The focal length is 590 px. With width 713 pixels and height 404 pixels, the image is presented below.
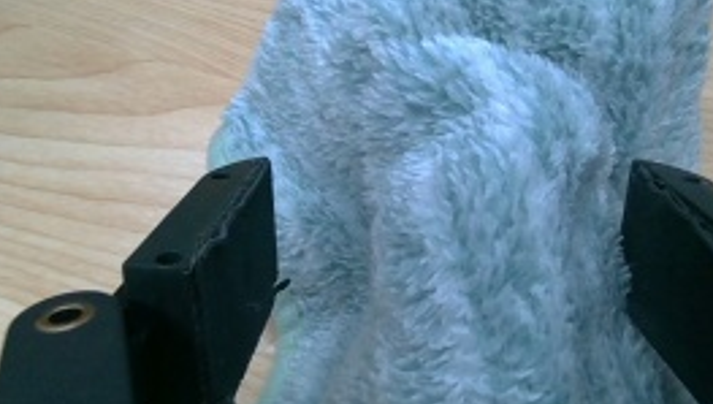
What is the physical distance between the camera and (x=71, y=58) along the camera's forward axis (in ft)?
0.66

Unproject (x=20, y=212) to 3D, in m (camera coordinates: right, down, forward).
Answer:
(-0.092, 0.003, 0.168)

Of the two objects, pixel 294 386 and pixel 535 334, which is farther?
pixel 294 386

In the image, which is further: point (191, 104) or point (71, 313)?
point (191, 104)

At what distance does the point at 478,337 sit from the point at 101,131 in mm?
144

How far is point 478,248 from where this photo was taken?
0.263ft

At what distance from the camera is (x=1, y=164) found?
17.9 cm

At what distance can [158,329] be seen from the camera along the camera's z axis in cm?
7.2

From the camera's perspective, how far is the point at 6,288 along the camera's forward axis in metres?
0.16

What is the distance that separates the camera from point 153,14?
21.1 cm

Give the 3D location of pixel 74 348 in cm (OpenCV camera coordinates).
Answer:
(-2.9, 1.5, 6.3)

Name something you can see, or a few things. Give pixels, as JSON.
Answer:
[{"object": "cloth", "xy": [478, 126]}]

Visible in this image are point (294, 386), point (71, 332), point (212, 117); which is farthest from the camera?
point (212, 117)

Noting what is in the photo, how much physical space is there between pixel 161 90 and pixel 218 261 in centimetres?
12.8

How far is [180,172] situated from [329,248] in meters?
0.07

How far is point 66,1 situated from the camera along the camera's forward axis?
0.22 metres

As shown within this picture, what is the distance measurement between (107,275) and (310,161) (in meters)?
0.08

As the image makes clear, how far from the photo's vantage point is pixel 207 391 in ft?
0.24
